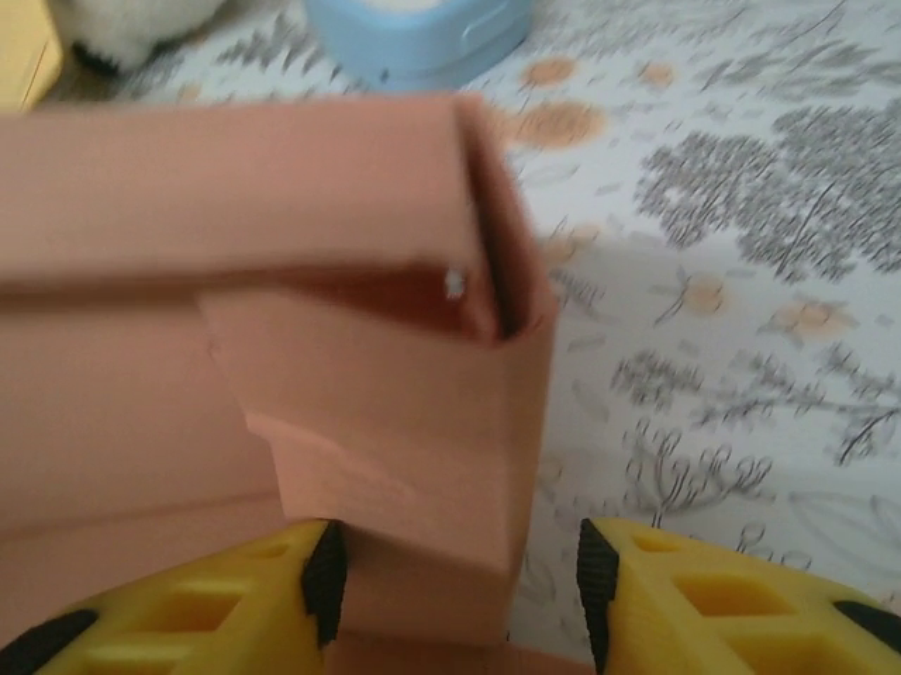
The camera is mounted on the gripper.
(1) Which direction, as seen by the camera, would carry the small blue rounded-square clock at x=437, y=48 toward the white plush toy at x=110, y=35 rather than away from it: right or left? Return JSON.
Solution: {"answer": "left"}
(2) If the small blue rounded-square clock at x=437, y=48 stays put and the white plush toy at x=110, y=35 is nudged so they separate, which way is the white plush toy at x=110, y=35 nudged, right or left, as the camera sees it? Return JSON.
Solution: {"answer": "left"}
